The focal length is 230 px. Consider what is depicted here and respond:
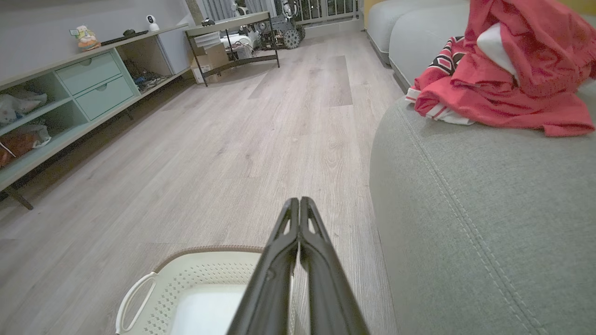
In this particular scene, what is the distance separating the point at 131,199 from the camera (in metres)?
0.97

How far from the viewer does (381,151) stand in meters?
0.47

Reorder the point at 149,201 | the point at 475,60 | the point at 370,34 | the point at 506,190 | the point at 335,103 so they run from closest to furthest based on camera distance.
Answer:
the point at 506,190 → the point at 475,60 → the point at 149,201 → the point at 335,103 → the point at 370,34

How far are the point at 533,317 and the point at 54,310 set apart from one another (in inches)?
40.08

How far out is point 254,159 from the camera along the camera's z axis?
41.42 inches

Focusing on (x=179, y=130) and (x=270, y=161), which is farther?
(x=179, y=130)

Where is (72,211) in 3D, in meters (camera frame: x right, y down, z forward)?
(-0.984, 0.190, 0.994)

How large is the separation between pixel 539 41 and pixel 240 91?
1904 millimetres

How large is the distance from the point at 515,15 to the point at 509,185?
0.623 feet

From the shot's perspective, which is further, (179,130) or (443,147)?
(179,130)

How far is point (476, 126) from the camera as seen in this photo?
1.039 feet

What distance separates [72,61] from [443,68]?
178.8 centimetres

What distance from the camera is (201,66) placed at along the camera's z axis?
222.9 cm

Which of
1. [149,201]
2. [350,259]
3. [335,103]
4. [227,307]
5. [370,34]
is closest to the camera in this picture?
[227,307]

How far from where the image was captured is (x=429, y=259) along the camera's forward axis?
26.7 cm

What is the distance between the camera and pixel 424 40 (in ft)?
3.14

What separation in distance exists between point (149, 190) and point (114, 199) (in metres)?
0.16

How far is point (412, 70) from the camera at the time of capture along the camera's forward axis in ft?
3.47

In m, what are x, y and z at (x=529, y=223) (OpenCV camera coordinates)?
(0.215, 0.051, 0.211)

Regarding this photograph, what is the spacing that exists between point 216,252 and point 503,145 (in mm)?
518

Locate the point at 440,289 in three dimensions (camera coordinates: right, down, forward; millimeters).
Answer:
(149, 128, 242)

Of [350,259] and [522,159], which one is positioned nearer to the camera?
[522,159]

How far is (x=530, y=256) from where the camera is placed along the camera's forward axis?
0.634 feet
